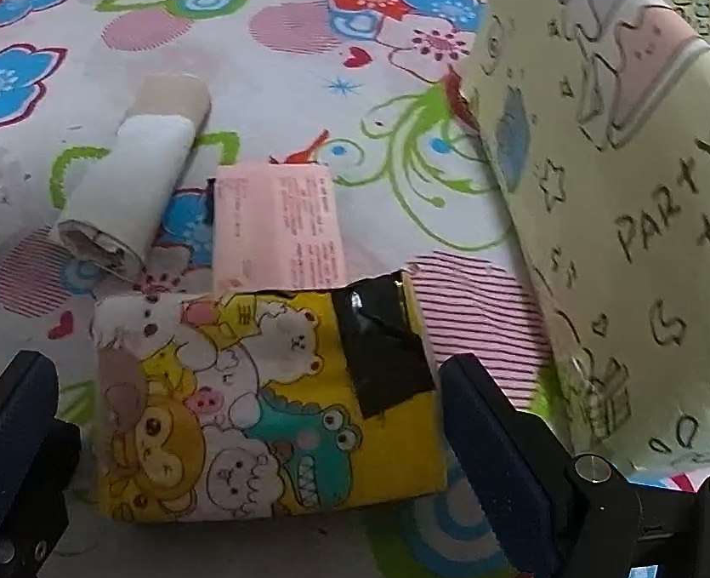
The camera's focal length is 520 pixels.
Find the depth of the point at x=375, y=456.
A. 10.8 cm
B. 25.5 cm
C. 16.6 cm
A. 10.8 cm
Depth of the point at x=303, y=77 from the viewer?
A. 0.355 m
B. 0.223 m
B. 0.223 m
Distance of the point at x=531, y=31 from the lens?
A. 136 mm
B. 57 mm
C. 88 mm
A. 136 mm
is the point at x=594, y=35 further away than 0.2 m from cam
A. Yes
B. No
B. No
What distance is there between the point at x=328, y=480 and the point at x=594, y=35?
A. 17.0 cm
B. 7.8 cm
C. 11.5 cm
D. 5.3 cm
C. 11.5 cm
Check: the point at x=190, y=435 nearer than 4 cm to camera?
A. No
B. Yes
A. No
